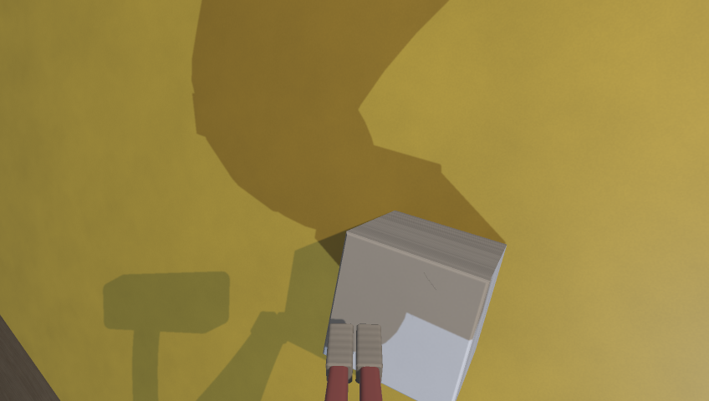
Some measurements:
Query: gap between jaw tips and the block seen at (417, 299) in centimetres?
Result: 2.5 cm
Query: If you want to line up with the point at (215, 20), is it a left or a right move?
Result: Left
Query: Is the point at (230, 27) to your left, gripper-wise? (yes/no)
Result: Yes
